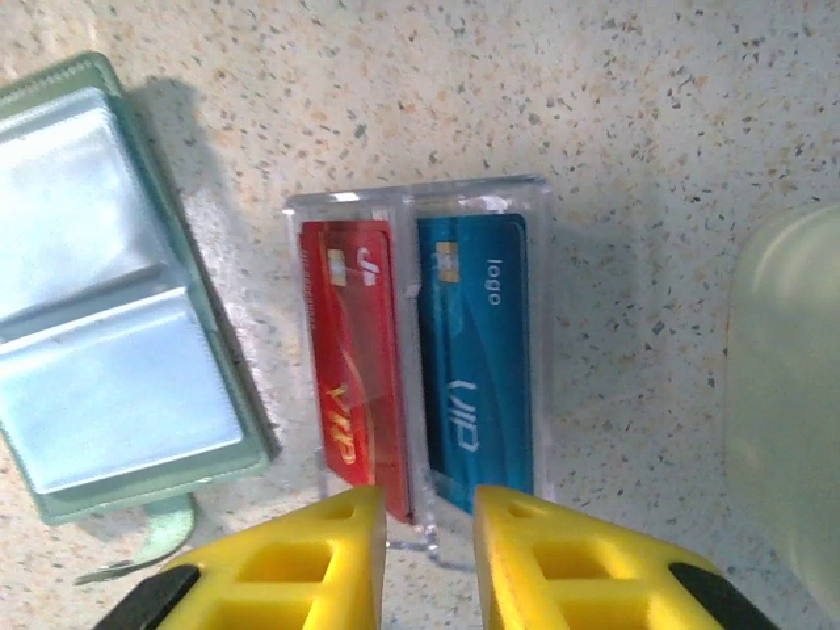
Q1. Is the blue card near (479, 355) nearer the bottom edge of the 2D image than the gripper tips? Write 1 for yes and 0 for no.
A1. 0

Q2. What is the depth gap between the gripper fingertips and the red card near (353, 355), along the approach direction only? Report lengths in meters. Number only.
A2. 0.065

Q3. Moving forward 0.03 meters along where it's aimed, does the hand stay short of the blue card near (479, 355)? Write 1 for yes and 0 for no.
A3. 1

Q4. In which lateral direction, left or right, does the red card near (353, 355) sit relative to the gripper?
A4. left

